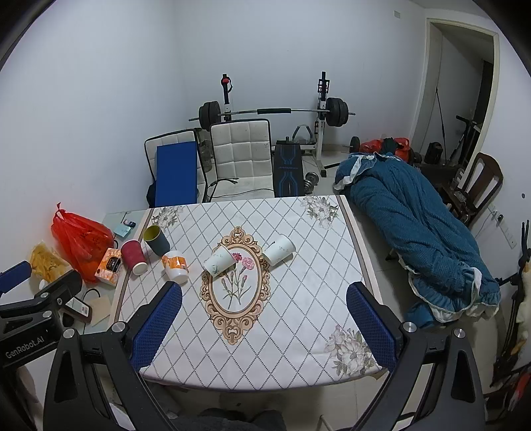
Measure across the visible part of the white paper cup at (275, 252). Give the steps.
True size ≈ 9.7 cm
Endpoints: (266, 261), (290, 240)
Size in the image = √((290 - 266)² + (261 - 240)²) = 32 px
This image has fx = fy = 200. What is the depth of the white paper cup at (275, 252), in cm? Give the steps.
Distance = focal length · true size / size in the image = 200 · 9.7 / 32 = 60.6 cm
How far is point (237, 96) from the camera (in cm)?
198.4
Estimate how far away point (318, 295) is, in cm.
58.3
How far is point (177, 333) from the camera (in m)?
0.51
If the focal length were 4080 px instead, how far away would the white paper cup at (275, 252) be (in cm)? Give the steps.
Distance = focal length · true size / size in the image = 4080 · 9.7 / 32 = 1236.8 cm
